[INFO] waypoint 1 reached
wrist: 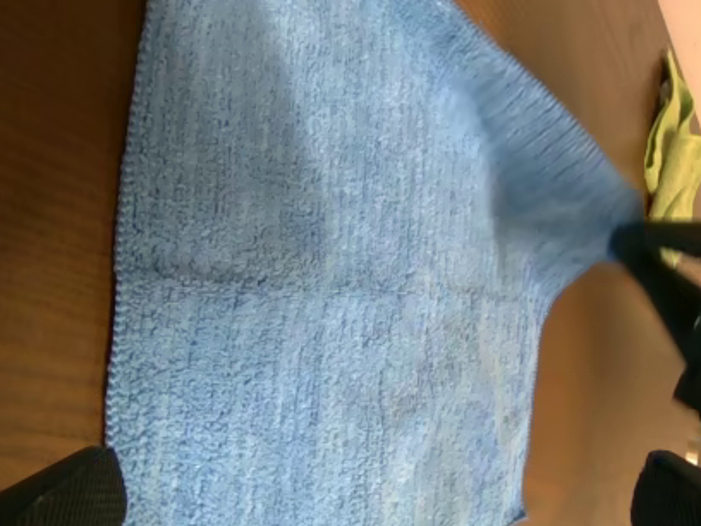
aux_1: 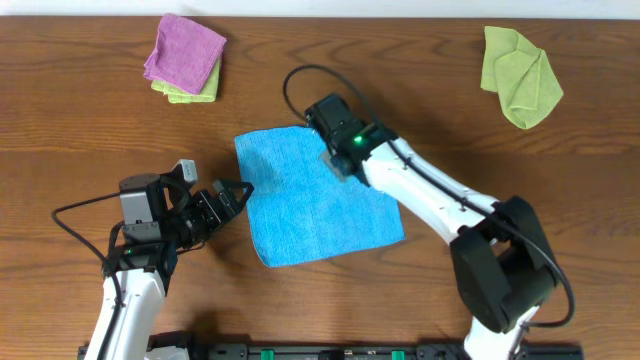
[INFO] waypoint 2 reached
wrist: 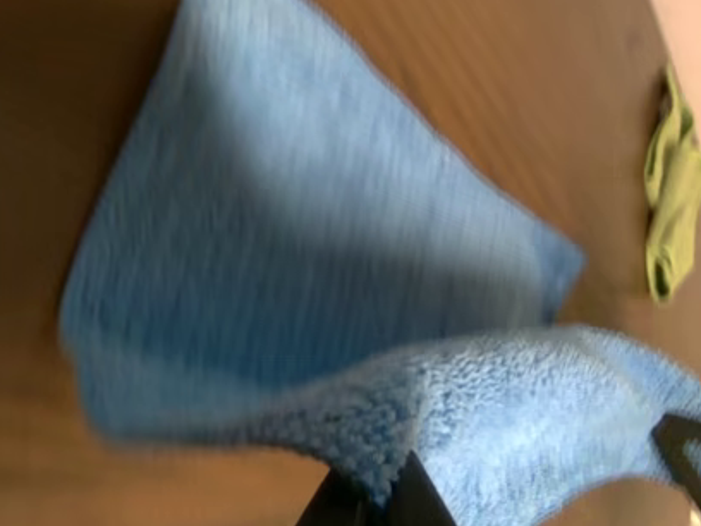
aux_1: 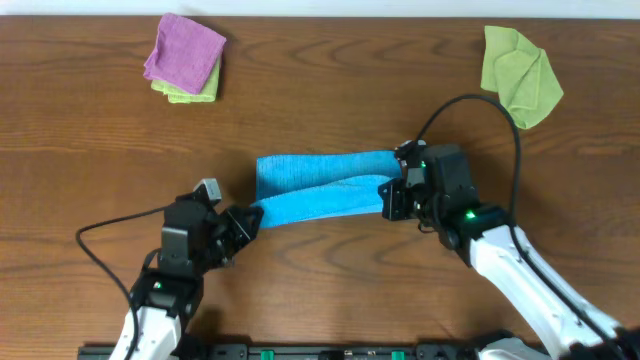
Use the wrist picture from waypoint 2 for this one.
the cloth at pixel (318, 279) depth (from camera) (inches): 8.6
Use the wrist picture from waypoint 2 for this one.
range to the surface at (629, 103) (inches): 21.4
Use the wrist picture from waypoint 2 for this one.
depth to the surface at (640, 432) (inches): 9.8
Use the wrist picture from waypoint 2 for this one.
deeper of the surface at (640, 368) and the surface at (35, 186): surface at (640, 368)
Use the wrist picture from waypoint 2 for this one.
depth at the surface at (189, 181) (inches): 7.0
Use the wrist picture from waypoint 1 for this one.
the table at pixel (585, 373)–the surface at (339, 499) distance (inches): 12.8
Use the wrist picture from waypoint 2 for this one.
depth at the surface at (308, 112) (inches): 8.5
